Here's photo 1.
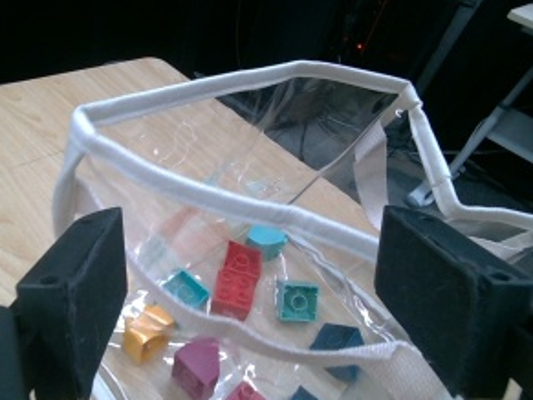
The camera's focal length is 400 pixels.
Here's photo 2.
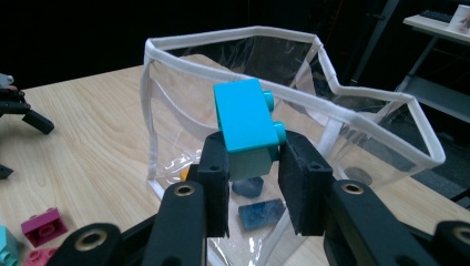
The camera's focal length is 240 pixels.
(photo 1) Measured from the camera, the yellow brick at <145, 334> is 28 cm away.
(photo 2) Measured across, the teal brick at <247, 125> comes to 2 cm.
